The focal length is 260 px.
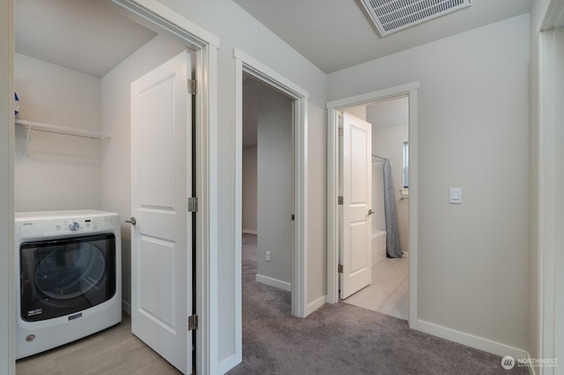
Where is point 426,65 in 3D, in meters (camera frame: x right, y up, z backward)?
(1.20, 1.01, -2.17)

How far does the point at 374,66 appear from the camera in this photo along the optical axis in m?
2.45

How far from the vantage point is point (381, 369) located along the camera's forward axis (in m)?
1.69

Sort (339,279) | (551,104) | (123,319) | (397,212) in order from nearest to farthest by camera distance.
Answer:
(551,104)
(123,319)
(339,279)
(397,212)

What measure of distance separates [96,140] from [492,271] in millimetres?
3775

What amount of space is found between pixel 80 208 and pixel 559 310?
3.75 m

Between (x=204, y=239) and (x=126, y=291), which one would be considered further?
(x=126, y=291)

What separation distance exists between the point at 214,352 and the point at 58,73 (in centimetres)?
292

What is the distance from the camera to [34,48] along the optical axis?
7.38ft

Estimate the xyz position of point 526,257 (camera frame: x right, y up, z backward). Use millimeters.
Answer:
(1680, -481, -1794)

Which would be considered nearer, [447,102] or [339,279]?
[447,102]

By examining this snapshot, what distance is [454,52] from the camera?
2.06 m

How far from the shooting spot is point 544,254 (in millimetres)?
1409

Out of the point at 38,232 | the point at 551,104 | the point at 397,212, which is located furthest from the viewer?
the point at 397,212

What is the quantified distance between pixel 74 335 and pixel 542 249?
3.10 metres

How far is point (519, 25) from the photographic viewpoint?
1813 mm

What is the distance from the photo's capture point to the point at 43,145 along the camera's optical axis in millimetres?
2466

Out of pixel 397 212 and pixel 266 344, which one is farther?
pixel 397 212

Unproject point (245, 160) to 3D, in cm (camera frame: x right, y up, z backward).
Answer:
(-101, 75, -719)

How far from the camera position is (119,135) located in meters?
2.51

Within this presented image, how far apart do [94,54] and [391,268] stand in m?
4.43

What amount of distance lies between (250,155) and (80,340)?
556 centimetres

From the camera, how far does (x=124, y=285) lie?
2479 millimetres
